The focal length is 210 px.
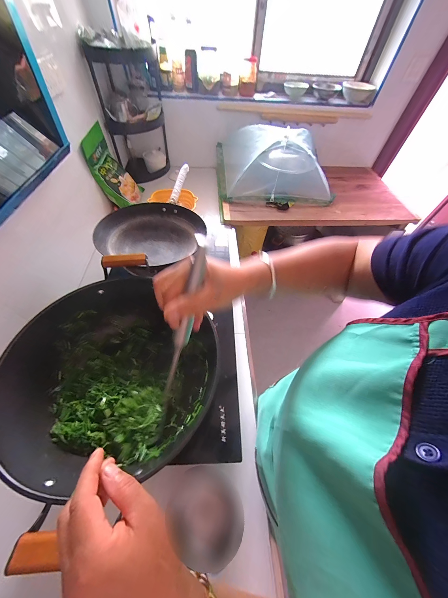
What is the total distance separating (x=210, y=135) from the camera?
1211 mm

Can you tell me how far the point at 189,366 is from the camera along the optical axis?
0.441 meters

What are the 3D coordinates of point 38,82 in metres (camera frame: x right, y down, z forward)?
(-0.452, -0.526, 0.506)

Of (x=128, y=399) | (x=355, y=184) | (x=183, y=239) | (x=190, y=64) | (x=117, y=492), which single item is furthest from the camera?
(x=355, y=184)

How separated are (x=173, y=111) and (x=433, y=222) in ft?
8.023

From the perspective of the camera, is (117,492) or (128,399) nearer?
(117,492)

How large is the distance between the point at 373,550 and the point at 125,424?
34.6cm

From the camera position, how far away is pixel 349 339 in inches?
9.56

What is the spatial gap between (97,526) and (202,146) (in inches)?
60.93

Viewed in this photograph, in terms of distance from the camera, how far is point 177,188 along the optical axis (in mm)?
743

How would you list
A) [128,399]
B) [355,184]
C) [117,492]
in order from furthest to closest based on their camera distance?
[355,184]
[128,399]
[117,492]

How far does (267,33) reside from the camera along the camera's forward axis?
1.673m

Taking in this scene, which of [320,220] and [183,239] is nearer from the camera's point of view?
[183,239]

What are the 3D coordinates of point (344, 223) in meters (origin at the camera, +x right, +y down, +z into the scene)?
(0.639, -0.398, 1.099)

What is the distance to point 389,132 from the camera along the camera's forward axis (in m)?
1.346

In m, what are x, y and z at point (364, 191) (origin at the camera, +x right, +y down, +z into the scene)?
(0.833, -0.638, 1.234)

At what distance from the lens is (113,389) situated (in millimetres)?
394

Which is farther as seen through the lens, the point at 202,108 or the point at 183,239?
the point at 202,108

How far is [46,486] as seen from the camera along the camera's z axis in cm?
26.3

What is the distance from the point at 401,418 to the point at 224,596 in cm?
22.7

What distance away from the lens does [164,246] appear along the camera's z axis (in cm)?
68.8

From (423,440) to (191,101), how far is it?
1.549 metres
